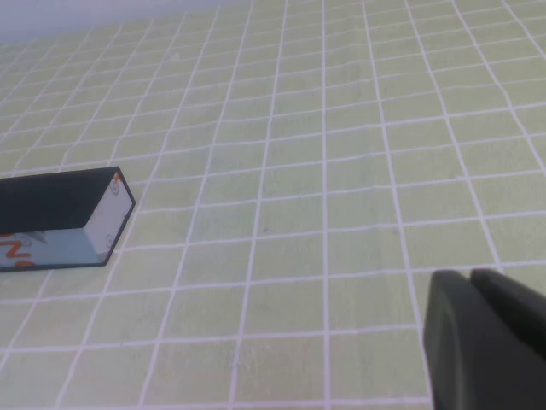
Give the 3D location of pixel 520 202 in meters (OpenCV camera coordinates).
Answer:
(0.152, -0.008, 0.319)

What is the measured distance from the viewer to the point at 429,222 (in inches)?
12.71

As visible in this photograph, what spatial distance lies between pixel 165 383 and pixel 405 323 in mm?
130

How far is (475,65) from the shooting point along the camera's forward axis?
451mm

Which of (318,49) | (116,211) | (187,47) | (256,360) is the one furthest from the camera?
(187,47)

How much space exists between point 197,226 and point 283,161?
88 mm

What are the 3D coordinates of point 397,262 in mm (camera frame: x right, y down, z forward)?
(74, 27, 303)

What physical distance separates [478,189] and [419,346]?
0.415 feet

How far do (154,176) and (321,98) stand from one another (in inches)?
6.39

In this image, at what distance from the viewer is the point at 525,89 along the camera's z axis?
40.9 centimetres

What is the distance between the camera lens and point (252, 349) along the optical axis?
0.280 meters

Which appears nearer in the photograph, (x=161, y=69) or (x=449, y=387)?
(x=449, y=387)

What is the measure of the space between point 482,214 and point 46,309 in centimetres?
28.0

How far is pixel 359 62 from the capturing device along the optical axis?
50.0 cm

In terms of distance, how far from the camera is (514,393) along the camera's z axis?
69 millimetres

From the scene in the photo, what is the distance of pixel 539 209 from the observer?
0.312 metres

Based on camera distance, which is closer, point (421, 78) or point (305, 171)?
point (305, 171)

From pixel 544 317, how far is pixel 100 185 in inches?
12.65

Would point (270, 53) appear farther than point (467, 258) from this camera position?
Yes

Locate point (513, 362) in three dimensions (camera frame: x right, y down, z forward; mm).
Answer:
(36, 22, 78)

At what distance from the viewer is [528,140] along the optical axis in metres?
0.362

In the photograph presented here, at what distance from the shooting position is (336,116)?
0.436 meters

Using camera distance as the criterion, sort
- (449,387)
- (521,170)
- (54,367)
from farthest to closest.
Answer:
1. (521,170)
2. (54,367)
3. (449,387)
